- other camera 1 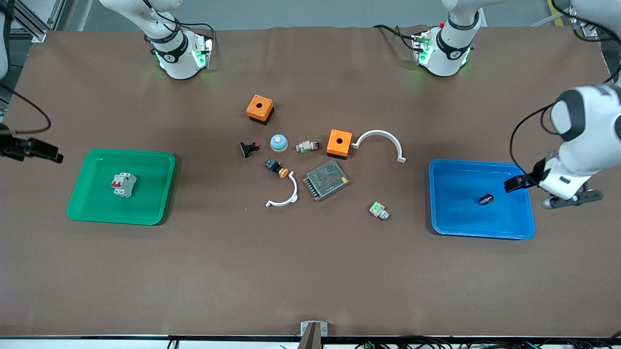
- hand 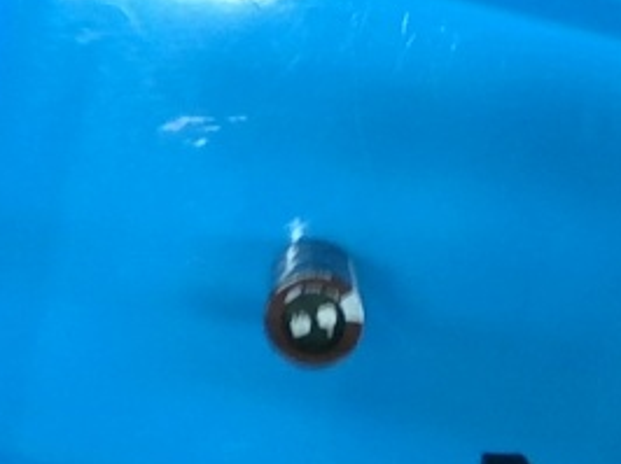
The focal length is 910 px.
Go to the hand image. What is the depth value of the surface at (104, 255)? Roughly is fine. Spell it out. thirty-one centimetres
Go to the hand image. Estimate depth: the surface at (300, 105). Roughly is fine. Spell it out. thirty centimetres
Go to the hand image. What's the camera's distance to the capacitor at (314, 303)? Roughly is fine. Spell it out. twenty-seven centimetres
